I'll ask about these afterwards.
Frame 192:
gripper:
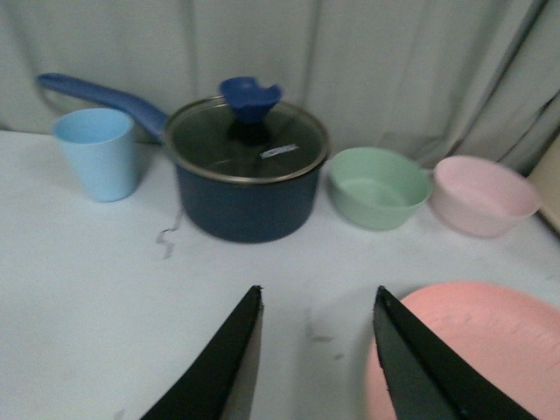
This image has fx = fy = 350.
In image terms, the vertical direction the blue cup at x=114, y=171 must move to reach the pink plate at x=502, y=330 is down.
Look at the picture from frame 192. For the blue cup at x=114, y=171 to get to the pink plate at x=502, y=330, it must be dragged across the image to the right.
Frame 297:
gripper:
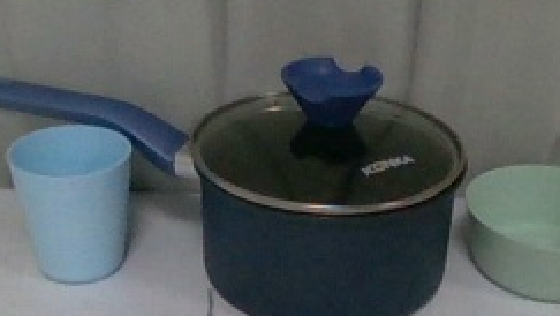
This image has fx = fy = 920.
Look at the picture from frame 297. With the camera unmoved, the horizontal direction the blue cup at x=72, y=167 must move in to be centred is right.
